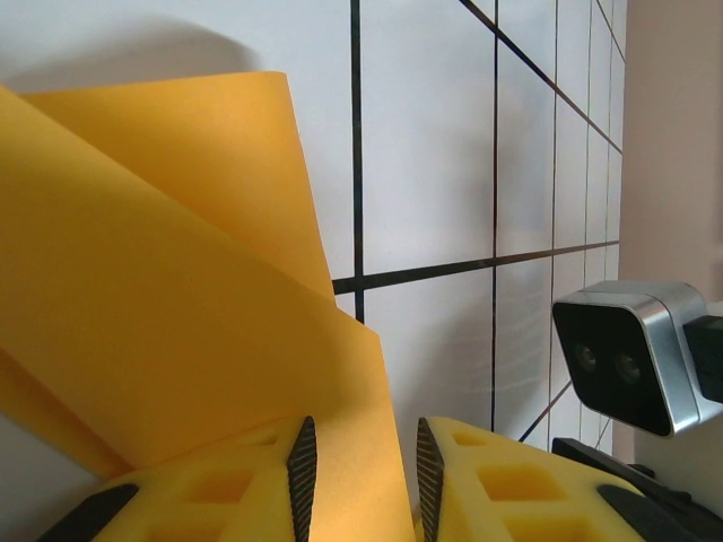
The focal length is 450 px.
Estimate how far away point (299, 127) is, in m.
0.101
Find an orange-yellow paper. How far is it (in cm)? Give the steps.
Location: (172, 339)
Opposite edges: (117, 451), (247, 252)
Size in pixels = √((247 - 117)² + (451 - 252)²) = 238 px
Actual size ≈ 3.8 cm
Distance from the camera = focal length · actual size / size in pixels = 450 · 3.8 / 238 = 7.2 cm
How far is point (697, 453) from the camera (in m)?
0.137
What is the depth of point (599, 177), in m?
0.397
